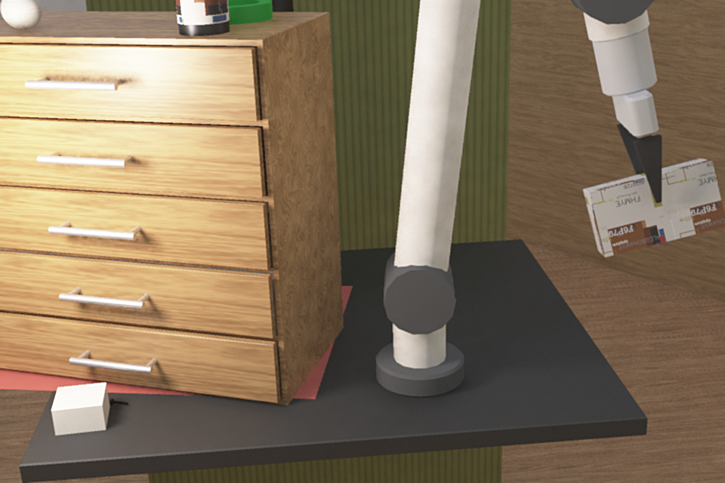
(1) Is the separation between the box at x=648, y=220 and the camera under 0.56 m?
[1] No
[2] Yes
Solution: [1] No
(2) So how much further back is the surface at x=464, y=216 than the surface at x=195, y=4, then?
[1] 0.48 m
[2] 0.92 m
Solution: [2] 0.92 m
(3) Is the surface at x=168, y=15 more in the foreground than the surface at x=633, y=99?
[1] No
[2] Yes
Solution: [1] No
